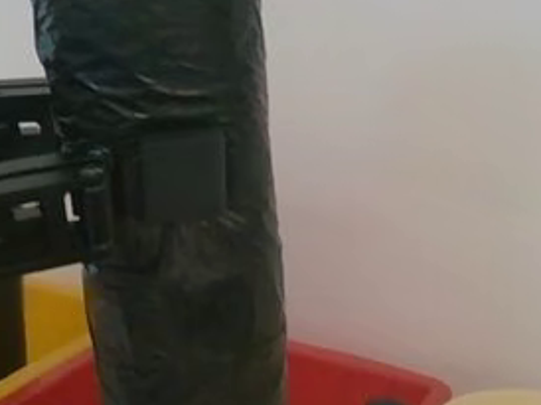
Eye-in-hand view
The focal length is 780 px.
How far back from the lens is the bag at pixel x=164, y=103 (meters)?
0.157
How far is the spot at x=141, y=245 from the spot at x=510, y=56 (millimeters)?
268
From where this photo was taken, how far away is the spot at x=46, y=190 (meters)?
0.142
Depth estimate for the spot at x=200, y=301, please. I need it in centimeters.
17.0
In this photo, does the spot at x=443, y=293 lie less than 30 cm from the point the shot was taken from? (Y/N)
N
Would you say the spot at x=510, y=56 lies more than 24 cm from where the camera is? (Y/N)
Y
